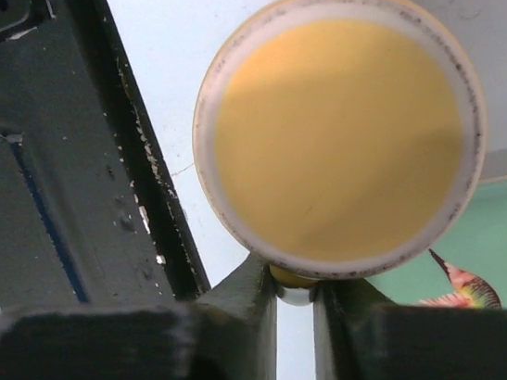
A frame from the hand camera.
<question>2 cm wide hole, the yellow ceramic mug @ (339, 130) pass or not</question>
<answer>Nope.</answer>
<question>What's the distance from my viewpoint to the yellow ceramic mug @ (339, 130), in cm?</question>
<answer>About 6.9 cm.</answer>
